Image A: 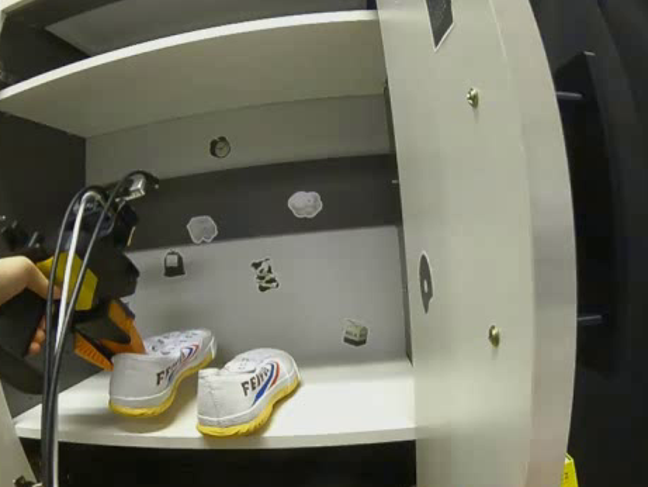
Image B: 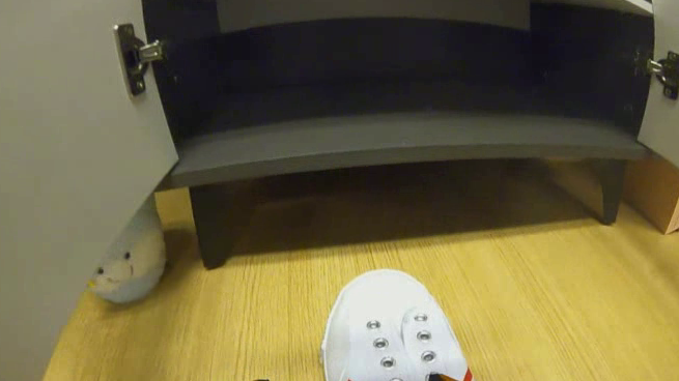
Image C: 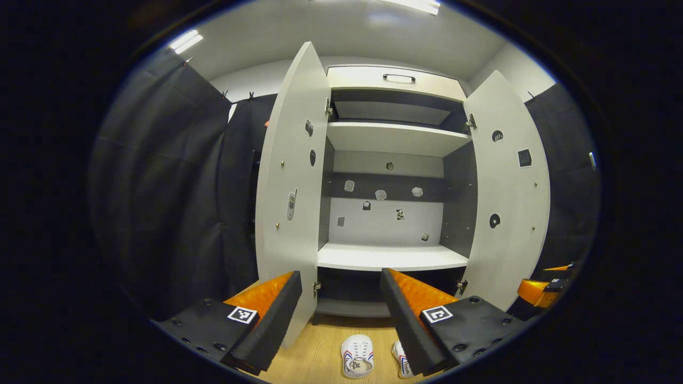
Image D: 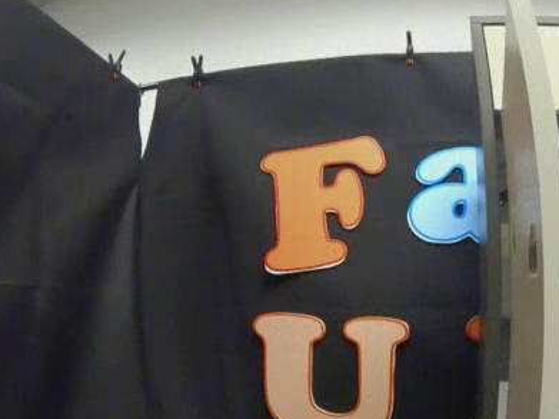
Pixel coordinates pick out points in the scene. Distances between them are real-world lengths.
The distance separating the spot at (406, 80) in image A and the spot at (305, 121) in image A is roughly 0.360 m.
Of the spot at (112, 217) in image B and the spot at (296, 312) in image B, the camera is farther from the spot at (296, 312) in image B.
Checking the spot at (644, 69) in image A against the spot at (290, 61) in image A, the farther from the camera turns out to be the spot at (644, 69) in image A.
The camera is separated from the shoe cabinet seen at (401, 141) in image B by 0.259 m.
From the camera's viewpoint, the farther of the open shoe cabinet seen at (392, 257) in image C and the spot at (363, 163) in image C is the spot at (363, 163) in image C.
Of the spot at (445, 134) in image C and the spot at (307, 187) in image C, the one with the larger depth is the spot at (445, 134) in image C.
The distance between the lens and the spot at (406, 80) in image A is 0.283 m.
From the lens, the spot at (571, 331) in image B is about 0.198 m away.
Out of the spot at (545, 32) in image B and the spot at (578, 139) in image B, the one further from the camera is the spot at (545, 32) in image B.
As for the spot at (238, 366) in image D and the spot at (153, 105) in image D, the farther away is the spot at (153, 105) in image D.
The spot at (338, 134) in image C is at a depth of 0.575 m.
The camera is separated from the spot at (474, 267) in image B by 0.277 m.
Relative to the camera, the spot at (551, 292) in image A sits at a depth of 0.112 m.
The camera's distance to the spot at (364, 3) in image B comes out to 0.401 m.
